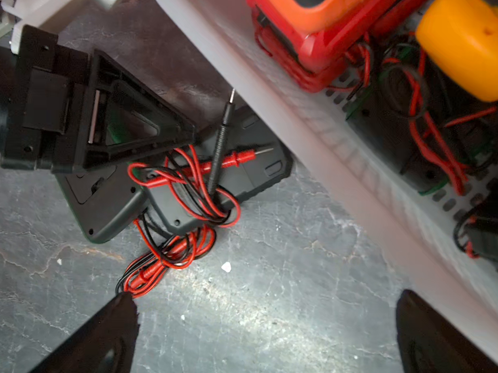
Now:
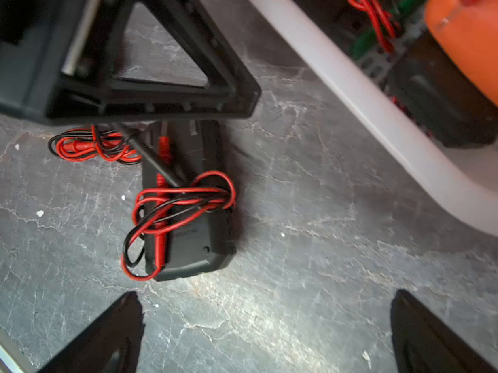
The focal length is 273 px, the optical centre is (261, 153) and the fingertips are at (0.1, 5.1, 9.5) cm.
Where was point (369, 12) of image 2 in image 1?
[443, 166]
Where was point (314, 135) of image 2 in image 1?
[378, 255]
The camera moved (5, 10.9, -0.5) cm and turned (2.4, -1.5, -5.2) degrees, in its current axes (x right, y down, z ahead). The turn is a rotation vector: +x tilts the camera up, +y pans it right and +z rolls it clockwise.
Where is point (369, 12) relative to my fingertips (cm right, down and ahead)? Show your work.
Match in image 1: (443, 166)
Lens distortion: small
With the camera's turn undone = (443, 166) rotated by (-2.4, 1.5, 5.2) degrees = (452, 195)
Shift in y = 195 - 12 = 183 px
Pixels from centre = 195 - 153 = 42 px
Depth = (focal length * move down - pixels from centre * move ahead) / shift = (273 * 10.9 - 42 * (-0.5)) / 183 = (2975.7 - (-21)) / 183 = 2996.7 / 183 = 16.4 cm
Right of the camera ≈ 6.4 cm
Down from the camera ≈ -7.9 cm
Offset = (right, down, depth) - fingertips = (6.4, -7.9, 16.4) - (0.1, 5.1, 9.5) = (6.3, -13.0, 6.9) cm
Between the fingers? no
